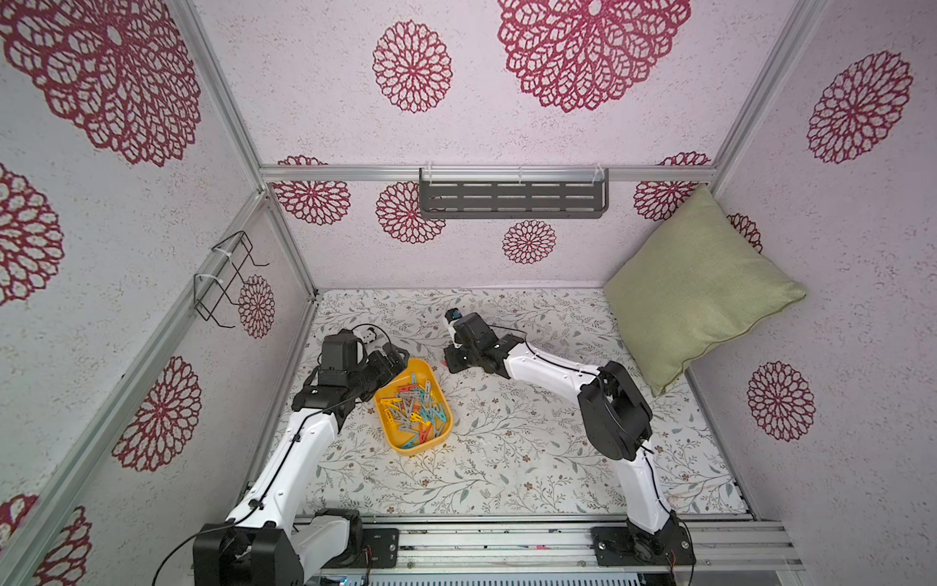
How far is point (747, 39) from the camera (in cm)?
75.4
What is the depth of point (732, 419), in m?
0.935
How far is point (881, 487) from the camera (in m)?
0.601
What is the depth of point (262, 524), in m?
0.409
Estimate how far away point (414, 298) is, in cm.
122.4
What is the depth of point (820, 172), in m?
0.704
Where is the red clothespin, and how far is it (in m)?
(425, 431), 0.913 m
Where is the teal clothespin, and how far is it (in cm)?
(427, 410), 94.0 cm
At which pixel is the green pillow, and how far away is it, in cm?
(695, 283), 87.5 cm
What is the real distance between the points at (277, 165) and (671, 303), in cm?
106.7
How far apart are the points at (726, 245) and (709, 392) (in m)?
0.415
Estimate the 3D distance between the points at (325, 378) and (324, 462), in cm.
35.9
